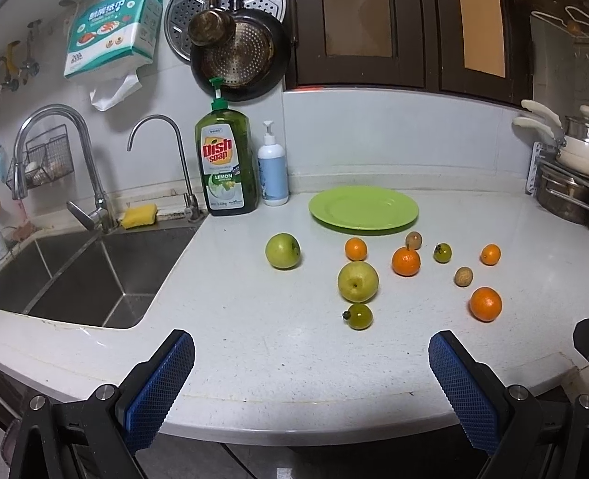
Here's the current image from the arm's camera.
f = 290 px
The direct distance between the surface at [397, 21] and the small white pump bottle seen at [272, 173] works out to 52.7 centimeters.
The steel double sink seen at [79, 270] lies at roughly 54.9 centimeters from the camera.
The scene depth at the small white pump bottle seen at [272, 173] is 59.5 centimeters.
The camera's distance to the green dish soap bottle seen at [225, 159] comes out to 54.6 centimeters.
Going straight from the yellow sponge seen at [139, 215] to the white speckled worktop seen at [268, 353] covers 55.2 centimeters.
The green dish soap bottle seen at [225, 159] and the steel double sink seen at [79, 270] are 45.4 centimeters apart.
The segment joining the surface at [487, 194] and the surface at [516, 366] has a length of 58.3 centimeters.
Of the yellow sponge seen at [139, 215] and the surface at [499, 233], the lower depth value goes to the surface at [499, 233].
